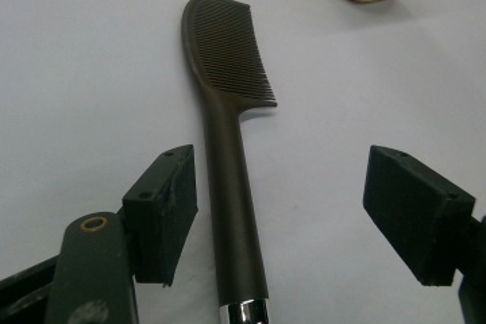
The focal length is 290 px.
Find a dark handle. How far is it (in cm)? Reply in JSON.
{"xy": [242, 282], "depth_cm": 11.0}
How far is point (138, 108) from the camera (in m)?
0.157
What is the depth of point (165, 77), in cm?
17.2
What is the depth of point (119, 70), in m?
0.167
